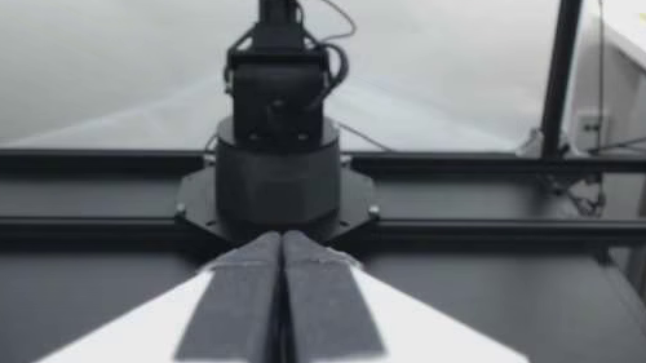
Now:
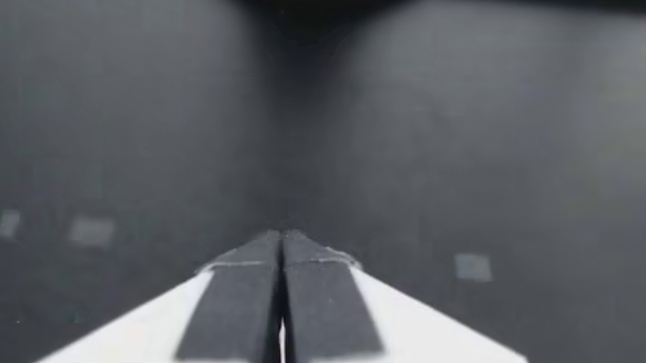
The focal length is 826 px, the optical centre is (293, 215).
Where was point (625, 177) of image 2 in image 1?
out of view
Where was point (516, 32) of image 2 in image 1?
[459, 282]
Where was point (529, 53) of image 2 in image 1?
[472, 298]
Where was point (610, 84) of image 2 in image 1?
[546, 318]
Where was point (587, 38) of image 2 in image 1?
[521, 280]
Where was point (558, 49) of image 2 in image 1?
[497, 292]
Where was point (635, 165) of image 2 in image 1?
out of view
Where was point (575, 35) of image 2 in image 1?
[511, 279]
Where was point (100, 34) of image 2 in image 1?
[96, 318]
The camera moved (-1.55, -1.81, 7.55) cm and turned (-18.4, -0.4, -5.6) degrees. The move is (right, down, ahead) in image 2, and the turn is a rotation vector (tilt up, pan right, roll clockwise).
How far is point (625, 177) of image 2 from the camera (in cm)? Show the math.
Same point in image 1: out of view, so can't triangulate
Depth by eye ≈ 52.2 cm
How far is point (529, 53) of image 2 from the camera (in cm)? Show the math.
Same point in image 1: (472, 298)
Lens distortion: small
Without the rotation = (472, 298) rotated by (18.4, 0.4, 5.6) degrees = (485, 48)
Shift in x = 485 − 529 = -44 px
Pixels from centre = 485 − 293 = 192 px
Depth = (focal length × move right − pixels from centre × move ahead) ÷ shift = (826 × (-1.55) − 192 × 7.55) ÷ (-44) = (-1280.3 − 1449.6) ÷ (-44) = -2729.9 ÷ (-44) = 62.0 cm
